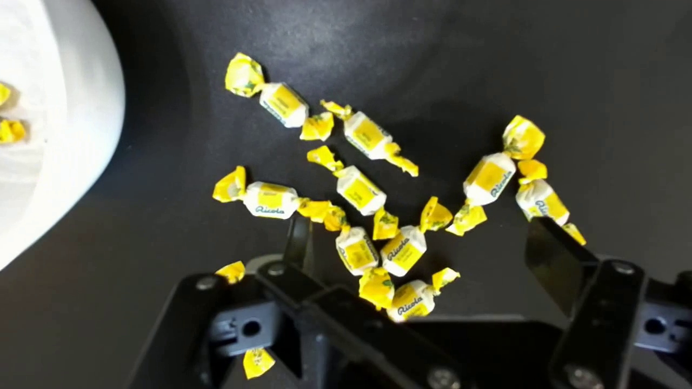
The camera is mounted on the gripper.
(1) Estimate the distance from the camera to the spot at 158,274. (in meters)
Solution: Approx. 0.222 metres
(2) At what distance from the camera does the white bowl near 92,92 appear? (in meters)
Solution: Approx. 0.142 metres
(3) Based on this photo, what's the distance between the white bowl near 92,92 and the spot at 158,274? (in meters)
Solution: Approx. 0.115 metres
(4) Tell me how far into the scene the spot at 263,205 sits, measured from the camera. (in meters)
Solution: Approx. 0.192 metres
